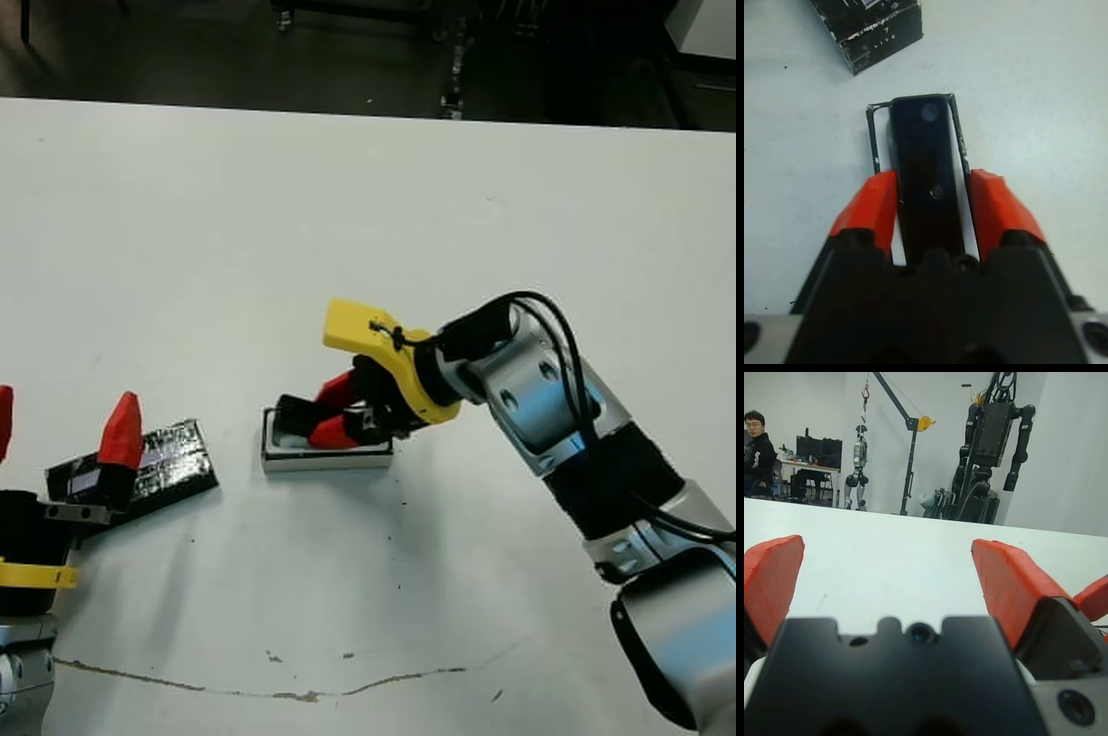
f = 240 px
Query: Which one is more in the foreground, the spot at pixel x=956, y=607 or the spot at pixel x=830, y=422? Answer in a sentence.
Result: For the spot at pixel x=956, y=607 versus the spot at pixel x=830, y=422, closer to the camera is the spot at pixel x=956, y=607.
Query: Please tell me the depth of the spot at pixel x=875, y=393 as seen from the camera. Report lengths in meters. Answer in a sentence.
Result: As far as I can tell, the spot at pixel x=875, y=393 is 1.85 m from the camera.
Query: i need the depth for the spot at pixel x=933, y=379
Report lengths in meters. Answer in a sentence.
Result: The z-distance from the camera to the spot at pixel x=933, y=379 is 2.01 m.
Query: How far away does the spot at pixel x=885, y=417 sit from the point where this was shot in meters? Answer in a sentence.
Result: The range from the camera to the spot at pixel x=885, y=417 is 1.92 m.
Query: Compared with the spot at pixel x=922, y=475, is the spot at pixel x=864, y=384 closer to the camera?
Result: Yes
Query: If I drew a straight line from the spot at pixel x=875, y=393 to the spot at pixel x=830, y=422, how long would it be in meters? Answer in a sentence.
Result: The distance of the spot at pixel x=875, y=393 from the spot at pixel x=830, y=422 is about 1.39 m.
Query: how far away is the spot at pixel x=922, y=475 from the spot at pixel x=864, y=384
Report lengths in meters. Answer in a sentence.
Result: The estimated distance from the spot at pixel x=922, y=475 to the spot at pixel x=864, y=384 is 0.82 m.
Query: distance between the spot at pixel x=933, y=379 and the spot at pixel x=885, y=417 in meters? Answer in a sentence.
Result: The spot at pixel x=933, y=379 and the spot at pixel x=885, y=417 sit about 0.50 m from each other.
